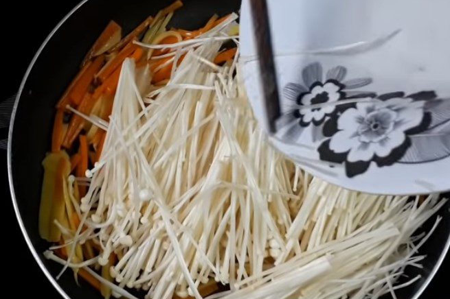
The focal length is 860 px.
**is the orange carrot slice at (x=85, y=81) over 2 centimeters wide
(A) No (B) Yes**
(A) No

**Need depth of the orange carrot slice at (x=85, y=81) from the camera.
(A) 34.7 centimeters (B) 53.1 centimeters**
(B) 53.1 centimeters

